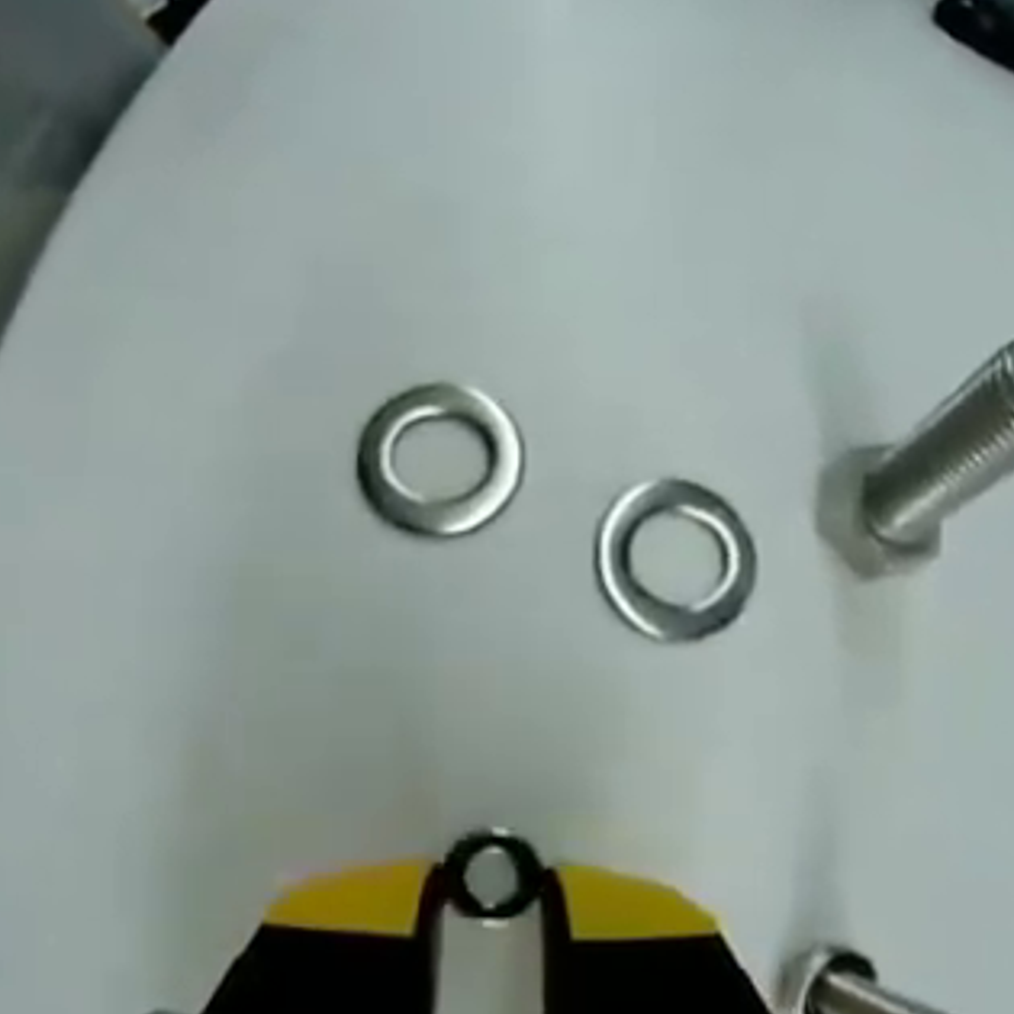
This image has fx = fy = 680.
[INFO] farther from viewpoint the large bolt near [890, 494] vs the small washer near [432, 403]: The small washer
